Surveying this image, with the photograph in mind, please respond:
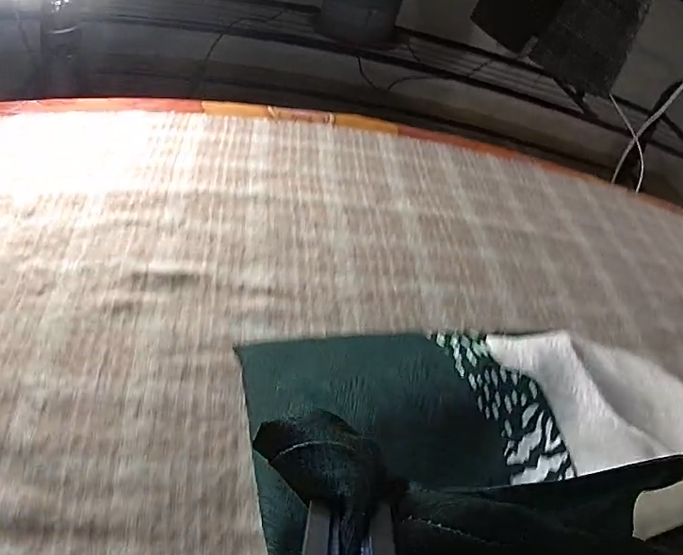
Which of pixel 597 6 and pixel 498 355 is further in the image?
pixel 597 6

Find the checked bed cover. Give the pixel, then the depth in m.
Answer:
(15,343), 0.233 m

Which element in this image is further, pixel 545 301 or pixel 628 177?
pixel 628 177

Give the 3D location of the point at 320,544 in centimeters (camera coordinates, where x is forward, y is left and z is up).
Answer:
(9.1, 0.4, -4.5)

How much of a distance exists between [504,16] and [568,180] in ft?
2.147

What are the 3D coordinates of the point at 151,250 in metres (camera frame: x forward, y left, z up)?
(0.295, 0.100, 0.016)

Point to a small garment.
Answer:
[543, 522]

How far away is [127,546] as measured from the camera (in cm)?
17.8

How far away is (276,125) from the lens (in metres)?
0.433

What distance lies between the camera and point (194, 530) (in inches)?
7.41

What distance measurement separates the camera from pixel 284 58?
127.9cm

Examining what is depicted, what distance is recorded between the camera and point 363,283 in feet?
1.015

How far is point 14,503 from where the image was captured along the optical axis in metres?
0.178

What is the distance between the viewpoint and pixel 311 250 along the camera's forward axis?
1.055ft

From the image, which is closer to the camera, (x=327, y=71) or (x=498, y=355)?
(x=498, y=355)

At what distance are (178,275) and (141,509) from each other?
0.418 ft

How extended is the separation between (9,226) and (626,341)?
37.5 cm

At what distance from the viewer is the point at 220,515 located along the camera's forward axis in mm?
195

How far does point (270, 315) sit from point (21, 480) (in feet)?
0.453
